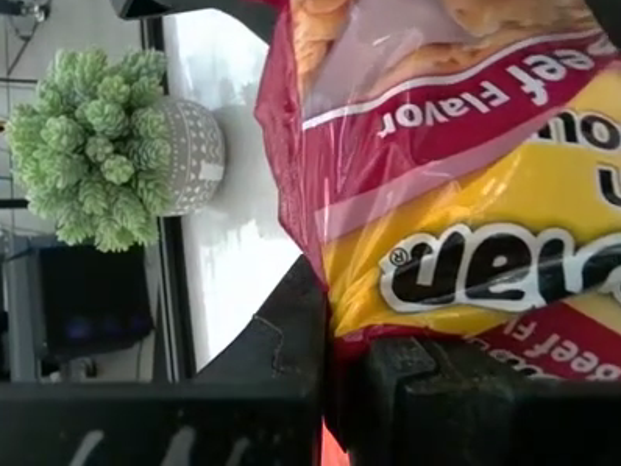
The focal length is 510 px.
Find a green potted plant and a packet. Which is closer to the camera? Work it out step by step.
Green potted plant: at (116, 145), depth ≈ 33.2 cm
Packet: at (514, 176), depth ≈ 7.5 cm
Compare the depths: 7.5 < 33.2
Answer: packet
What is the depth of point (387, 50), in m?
0.087
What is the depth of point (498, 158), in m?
0.077
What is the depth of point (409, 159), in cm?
7.7
